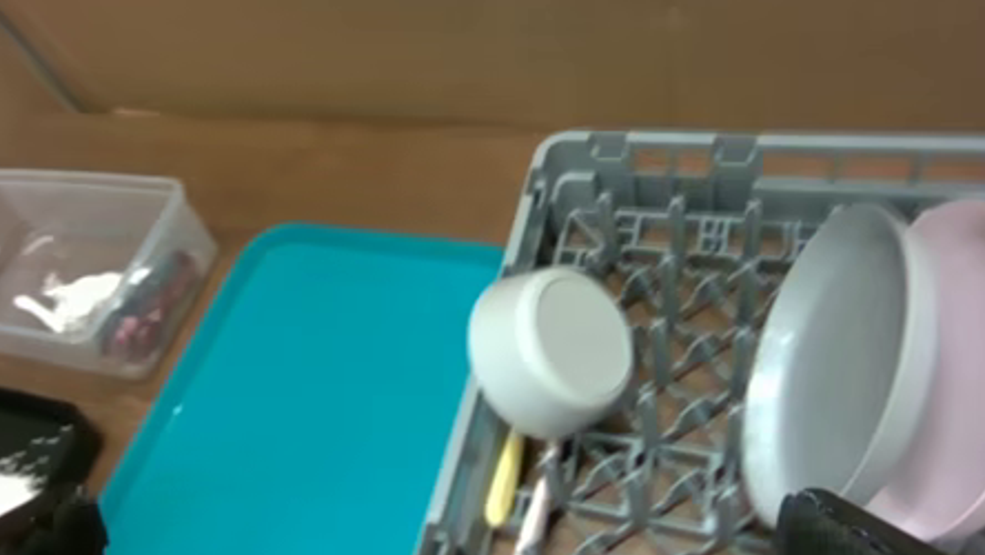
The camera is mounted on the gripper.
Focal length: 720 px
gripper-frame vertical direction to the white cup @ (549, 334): down
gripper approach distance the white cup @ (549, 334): 32.4cm
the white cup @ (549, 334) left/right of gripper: right
